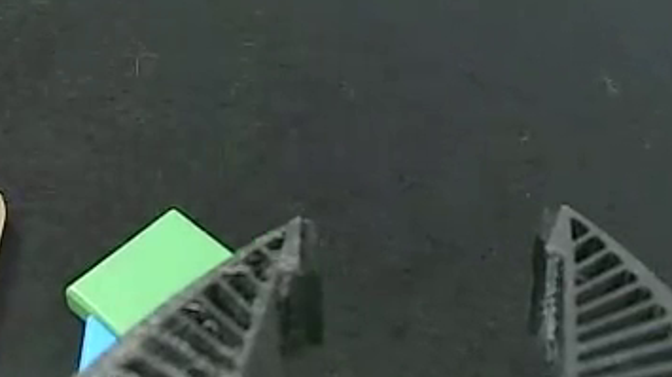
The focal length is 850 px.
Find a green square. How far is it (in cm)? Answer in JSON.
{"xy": [152, 268], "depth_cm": 20.4}
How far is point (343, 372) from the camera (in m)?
0.200
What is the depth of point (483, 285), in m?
0.222
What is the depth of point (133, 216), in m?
0.220
